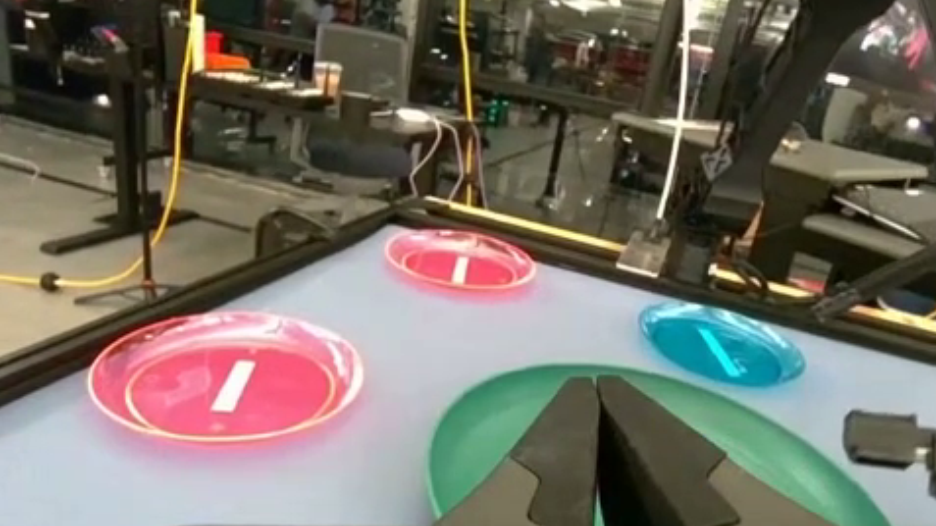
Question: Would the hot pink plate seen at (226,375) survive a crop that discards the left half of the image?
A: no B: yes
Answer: A

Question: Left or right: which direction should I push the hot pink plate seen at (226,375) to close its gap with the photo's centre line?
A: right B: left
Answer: A

